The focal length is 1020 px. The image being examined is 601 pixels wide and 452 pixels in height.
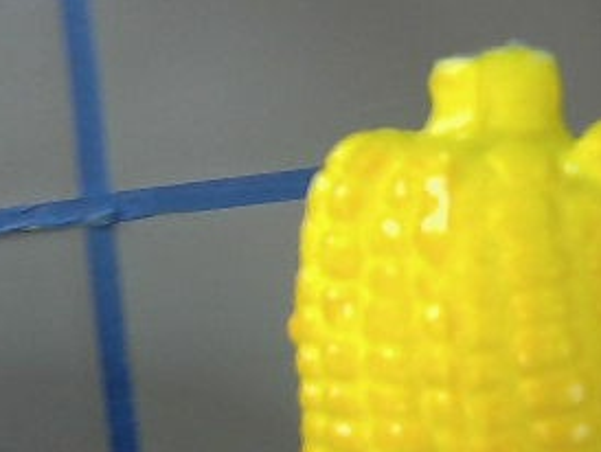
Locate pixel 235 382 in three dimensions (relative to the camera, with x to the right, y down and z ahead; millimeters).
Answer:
(-21, 51, 336)

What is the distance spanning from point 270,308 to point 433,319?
0.710ft

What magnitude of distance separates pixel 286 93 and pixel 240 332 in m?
0.080

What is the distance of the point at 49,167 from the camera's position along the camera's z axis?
346mm

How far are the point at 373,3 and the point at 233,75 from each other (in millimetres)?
52

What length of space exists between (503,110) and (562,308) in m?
0.027

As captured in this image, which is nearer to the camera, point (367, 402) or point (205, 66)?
point (367, 402)

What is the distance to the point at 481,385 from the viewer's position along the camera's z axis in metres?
0.119

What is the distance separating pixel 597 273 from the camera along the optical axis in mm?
119

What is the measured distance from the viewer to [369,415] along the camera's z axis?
0.410ft

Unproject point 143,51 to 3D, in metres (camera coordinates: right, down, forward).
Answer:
(-0.051, -0.058, 0.342)

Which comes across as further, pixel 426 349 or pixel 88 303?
pixel 88 303

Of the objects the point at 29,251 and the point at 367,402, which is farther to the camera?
the point at 29,251

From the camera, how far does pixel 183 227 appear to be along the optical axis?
340 mm

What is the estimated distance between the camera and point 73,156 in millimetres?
345

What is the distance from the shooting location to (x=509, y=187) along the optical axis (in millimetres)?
121

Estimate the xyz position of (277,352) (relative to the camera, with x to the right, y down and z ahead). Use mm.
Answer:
(-7, 41, 335)

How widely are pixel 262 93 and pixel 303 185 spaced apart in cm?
3.3

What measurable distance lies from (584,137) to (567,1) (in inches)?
8.41

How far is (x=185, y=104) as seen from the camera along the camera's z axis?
1.116 feet

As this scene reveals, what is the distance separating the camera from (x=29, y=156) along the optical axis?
0.347m
